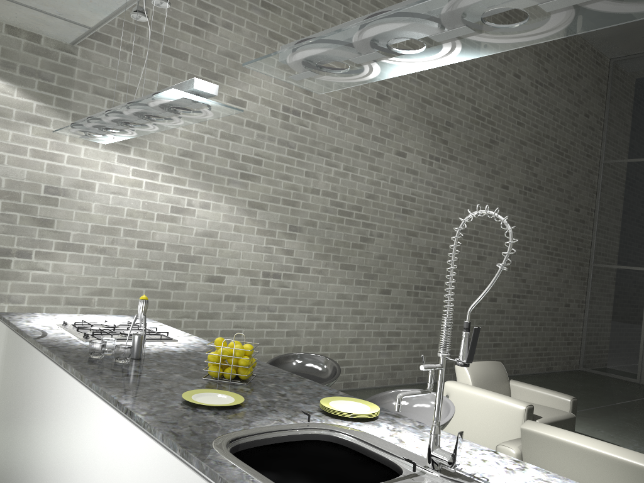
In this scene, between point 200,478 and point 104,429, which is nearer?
point 200,478

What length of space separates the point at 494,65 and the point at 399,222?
10.1ft

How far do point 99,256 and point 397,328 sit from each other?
390 centimetres

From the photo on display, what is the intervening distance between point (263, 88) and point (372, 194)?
6.21 ft

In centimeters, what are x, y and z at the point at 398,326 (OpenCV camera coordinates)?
(99, 110, 719)

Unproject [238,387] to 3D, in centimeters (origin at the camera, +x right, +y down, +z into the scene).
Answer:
(-33, 58, 221)

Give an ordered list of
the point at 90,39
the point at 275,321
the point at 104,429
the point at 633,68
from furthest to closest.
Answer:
the point at 633,68
the point at 275,321
the point at 90,39
the point at 104,429

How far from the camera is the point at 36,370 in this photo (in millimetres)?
2588

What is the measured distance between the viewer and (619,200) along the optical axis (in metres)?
10.3

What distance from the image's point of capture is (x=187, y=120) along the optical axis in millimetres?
2364

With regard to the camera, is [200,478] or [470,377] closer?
[200,478]

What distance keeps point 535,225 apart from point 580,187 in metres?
1.68

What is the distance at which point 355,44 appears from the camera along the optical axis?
133 cm

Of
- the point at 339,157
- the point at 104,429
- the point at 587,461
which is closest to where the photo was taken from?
the point at 104,429

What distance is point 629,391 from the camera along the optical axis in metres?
8.87

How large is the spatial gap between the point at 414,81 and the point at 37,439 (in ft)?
19.8

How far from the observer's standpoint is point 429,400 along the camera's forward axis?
9.01 ft

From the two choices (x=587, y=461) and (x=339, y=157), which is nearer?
(x=587, y=461)

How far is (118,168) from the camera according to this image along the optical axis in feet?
15.6

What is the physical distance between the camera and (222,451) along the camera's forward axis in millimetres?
1485

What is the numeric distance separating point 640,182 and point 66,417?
1056cm

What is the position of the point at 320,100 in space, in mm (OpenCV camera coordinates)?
(-17, -1560, 6161)

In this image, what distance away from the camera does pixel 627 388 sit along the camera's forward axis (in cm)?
909
